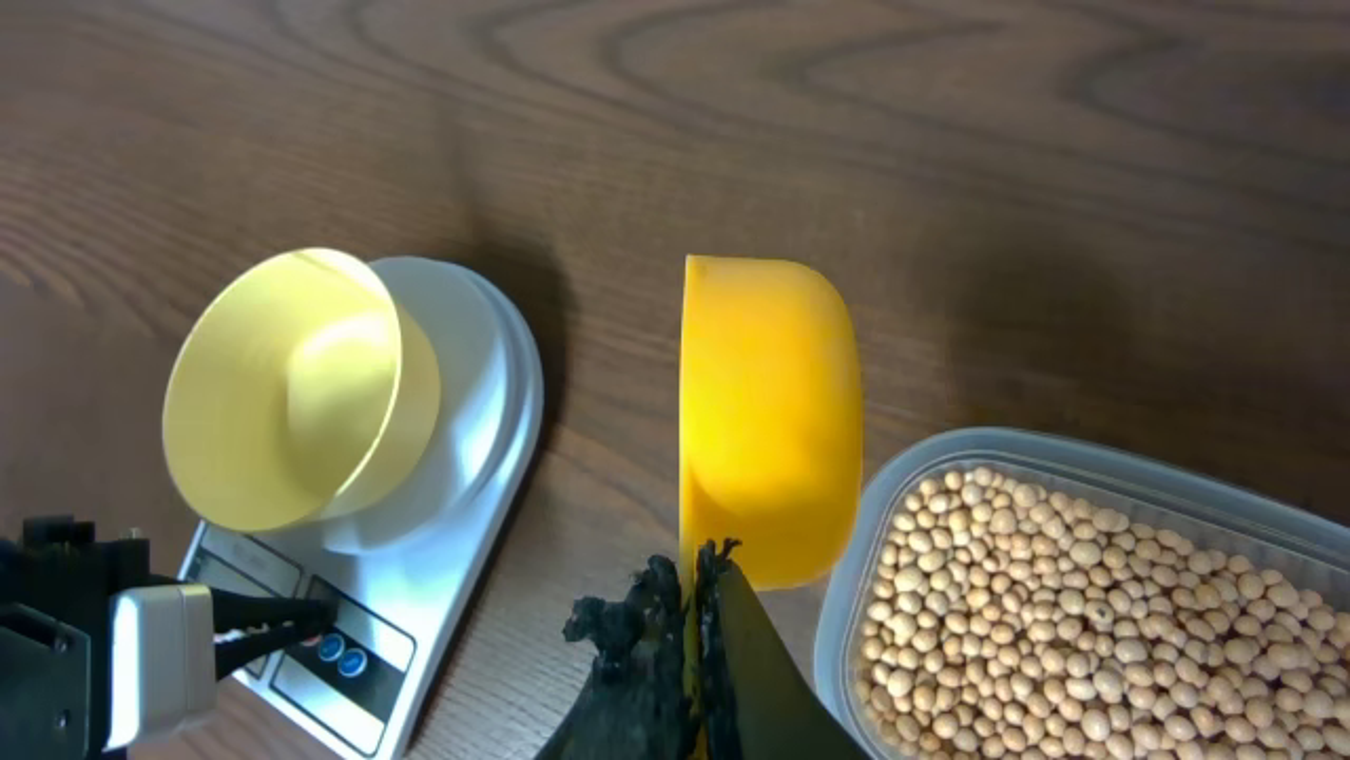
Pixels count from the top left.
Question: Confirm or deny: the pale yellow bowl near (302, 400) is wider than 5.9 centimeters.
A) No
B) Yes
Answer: B

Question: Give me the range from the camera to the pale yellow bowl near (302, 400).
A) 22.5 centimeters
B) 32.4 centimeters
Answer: B

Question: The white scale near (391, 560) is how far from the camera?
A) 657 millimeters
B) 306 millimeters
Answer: B

